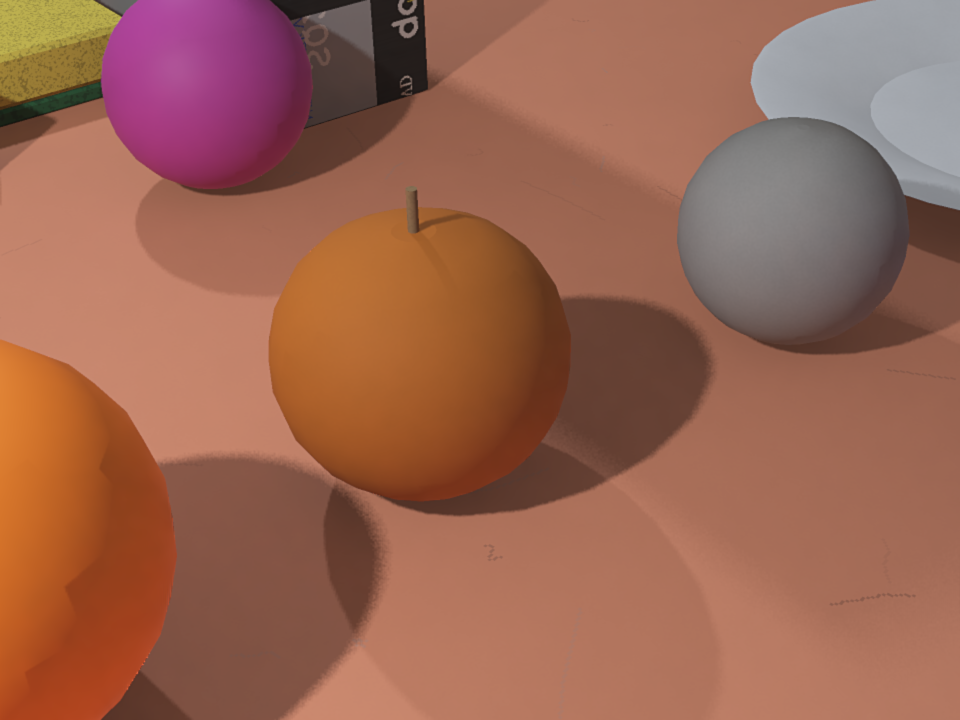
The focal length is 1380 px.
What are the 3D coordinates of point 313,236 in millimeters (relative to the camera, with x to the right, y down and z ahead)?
(-52, -38, 430)

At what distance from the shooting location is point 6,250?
1.401 ft

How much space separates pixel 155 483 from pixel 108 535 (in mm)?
21

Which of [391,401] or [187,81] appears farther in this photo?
[187,81]

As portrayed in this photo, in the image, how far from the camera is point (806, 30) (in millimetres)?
524

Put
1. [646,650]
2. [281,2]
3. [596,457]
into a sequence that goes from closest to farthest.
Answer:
[646,650] → [596,457] → [281,2]

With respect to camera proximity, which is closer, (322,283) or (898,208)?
(322,283)

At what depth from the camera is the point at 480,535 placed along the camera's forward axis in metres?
0.313

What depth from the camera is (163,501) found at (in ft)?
0.833

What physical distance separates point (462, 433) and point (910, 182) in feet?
0.661

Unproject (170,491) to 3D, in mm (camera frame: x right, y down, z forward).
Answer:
(-73, 31, 329)

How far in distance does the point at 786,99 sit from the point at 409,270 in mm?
232

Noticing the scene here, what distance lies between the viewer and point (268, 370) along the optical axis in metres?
0.370

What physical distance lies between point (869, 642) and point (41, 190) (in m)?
0.308

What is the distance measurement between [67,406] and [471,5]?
0.396 meters

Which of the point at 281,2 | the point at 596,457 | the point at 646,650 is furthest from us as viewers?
the point at 281,2

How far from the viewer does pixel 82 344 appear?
382 millimetres

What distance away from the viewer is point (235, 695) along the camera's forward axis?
0.275m

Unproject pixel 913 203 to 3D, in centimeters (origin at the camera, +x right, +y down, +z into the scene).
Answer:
(13.8, -5.0, 43.9)

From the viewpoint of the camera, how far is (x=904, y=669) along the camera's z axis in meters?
0.277

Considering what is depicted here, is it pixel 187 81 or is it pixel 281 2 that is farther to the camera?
pixel 281 2

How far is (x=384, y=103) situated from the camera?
1.679 ft

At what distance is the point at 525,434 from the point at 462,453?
1.6cm
